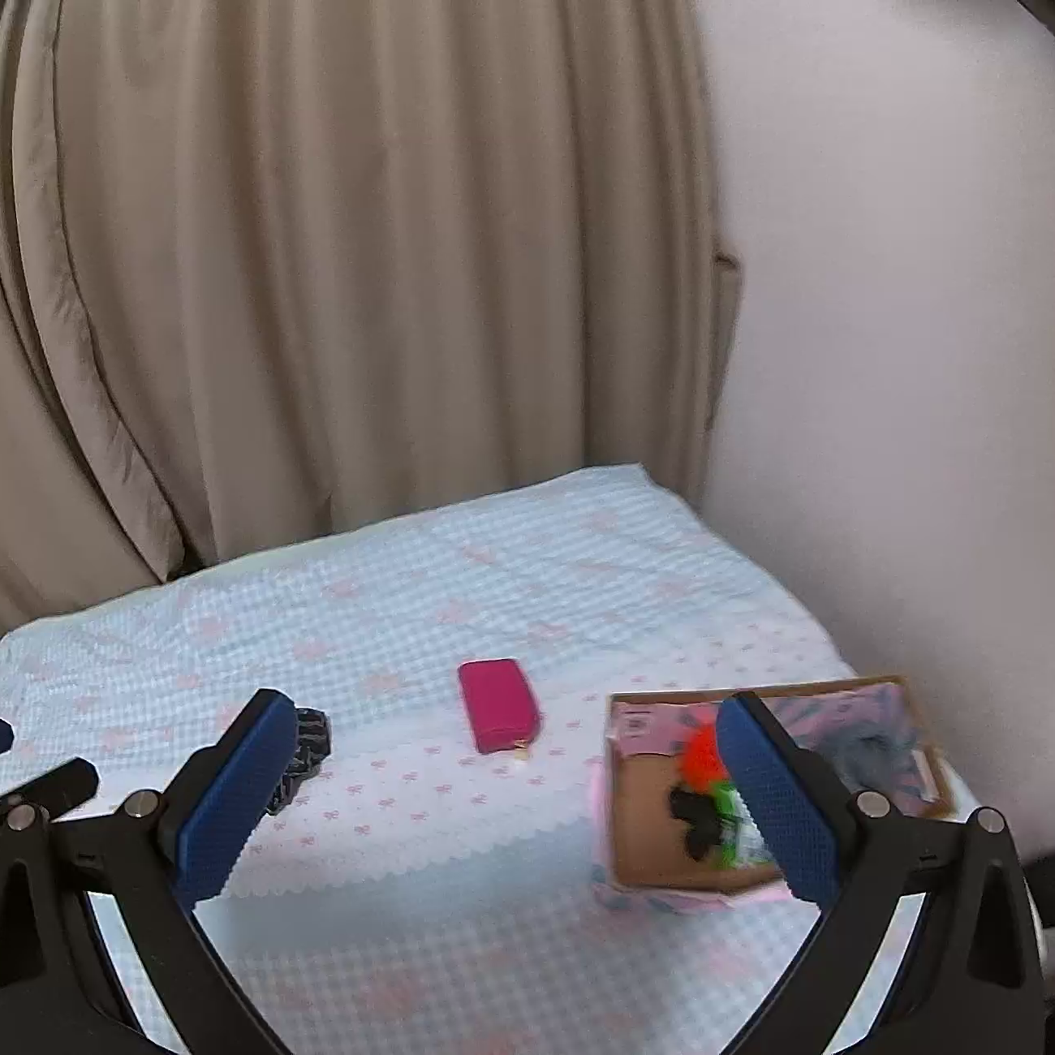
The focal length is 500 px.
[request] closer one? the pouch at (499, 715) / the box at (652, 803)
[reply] the box
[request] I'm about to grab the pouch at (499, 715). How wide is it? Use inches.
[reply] 2.8 inches
